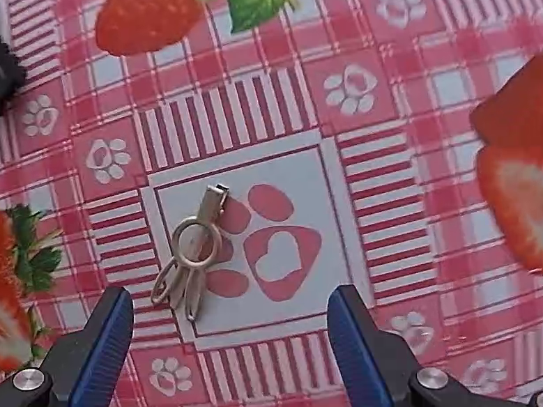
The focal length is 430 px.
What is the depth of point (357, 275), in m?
0.151
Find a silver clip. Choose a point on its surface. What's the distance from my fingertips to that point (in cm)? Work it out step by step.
Where the fingertips would meet: at (232, 305), depth: about 12.9 cm
Silver clip: at (179, 286), depth: about 16.6 cm
Ahead = object depth - fingertip depth = 16.6 - 12.9 = 3.7 cm
Right of the fingertips: about -2.0 cm
Down from the fingertips: about 0.2 cm
Total distance = sqrt(ahead^2 + right^2 + down^2) = sqrt(3.7^2 + (-2.0)^2 + 0.2^2) = 4.2 cm
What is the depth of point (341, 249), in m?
0.152
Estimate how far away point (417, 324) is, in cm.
14.6
